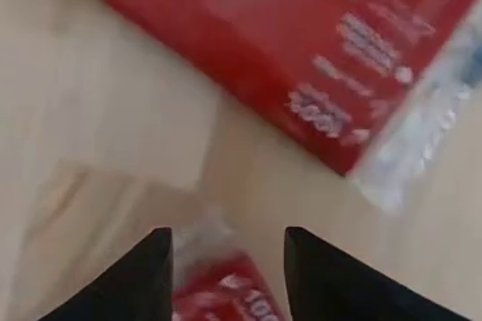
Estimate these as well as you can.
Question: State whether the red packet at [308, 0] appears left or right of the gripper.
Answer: Right!

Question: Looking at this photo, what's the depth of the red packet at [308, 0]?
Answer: Roughly 11.3 cm from the viewpoint.

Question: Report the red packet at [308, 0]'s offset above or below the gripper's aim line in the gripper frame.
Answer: That's 5.5 cm up, gripper frame.

